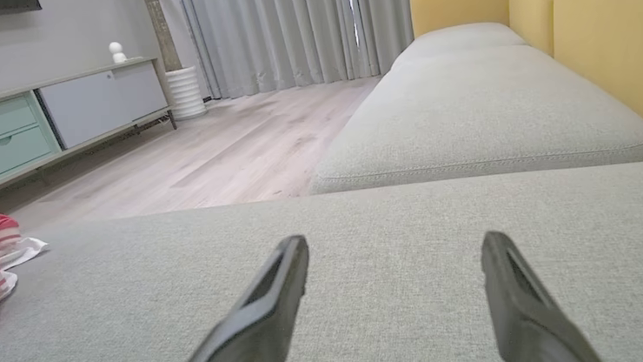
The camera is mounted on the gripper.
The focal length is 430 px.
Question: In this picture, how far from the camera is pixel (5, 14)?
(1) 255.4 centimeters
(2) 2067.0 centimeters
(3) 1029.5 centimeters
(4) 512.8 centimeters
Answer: 1

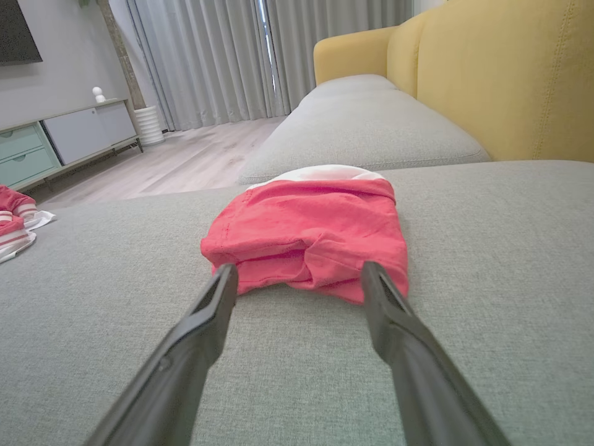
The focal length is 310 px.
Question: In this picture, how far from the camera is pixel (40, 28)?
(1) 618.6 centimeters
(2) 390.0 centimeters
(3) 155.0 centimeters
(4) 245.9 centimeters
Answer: 4

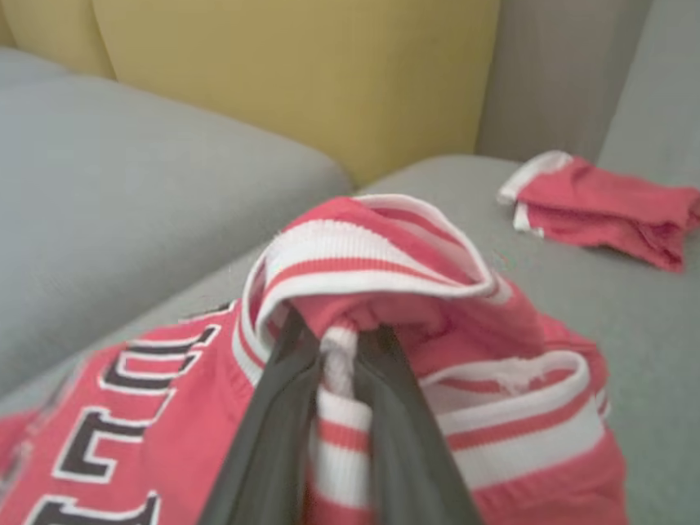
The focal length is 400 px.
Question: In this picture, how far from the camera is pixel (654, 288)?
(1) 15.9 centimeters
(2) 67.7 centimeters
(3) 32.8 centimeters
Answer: 3

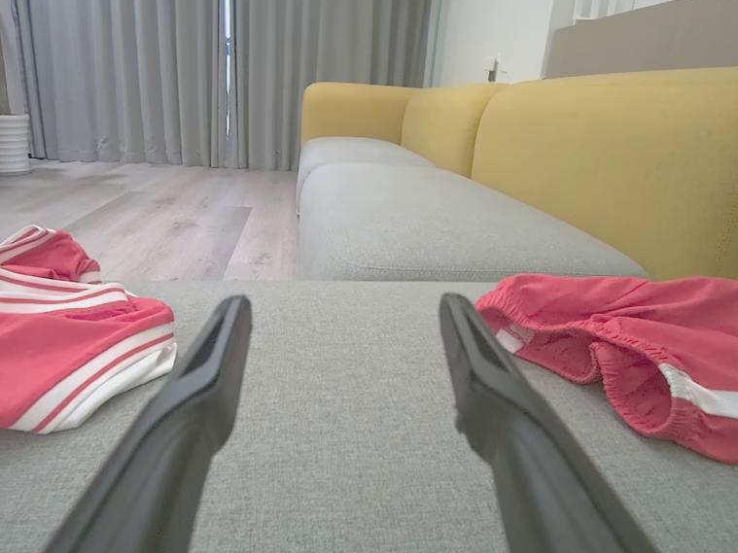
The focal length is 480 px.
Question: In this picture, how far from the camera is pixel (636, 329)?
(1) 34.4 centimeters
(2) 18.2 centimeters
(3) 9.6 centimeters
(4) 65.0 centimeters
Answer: 1

